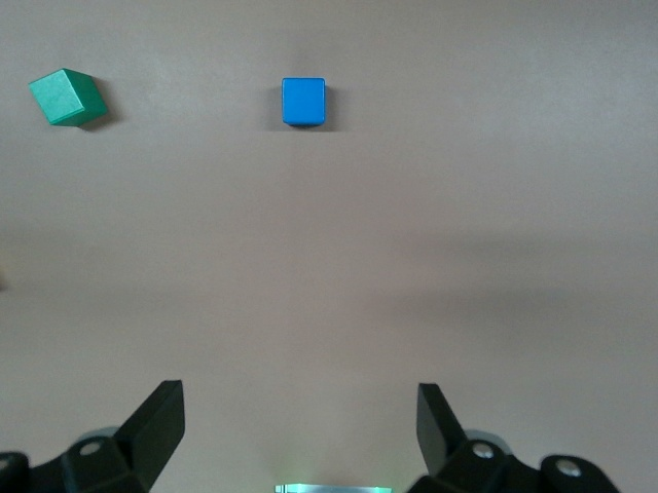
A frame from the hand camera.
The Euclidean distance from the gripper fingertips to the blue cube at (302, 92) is 37.3 centimetres.
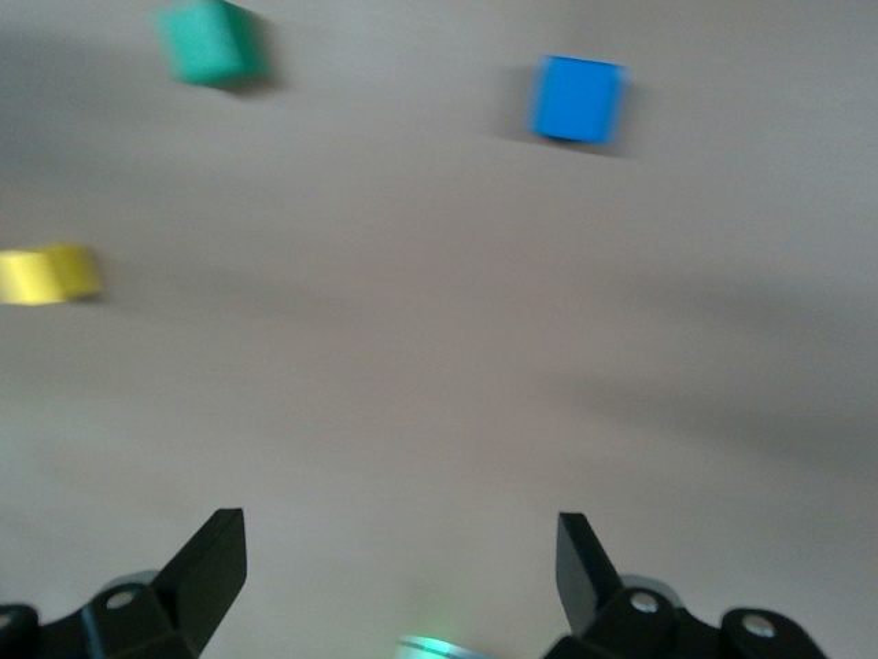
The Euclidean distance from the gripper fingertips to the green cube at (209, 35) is 39.7 centimetres.
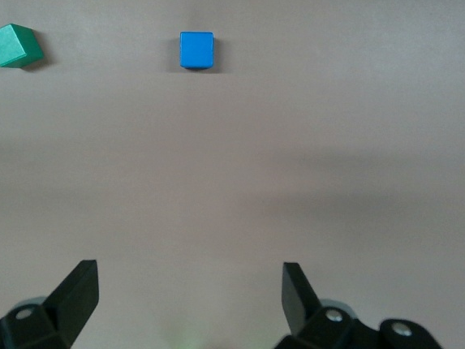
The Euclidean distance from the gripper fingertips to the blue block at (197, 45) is 37.0 centimetres.
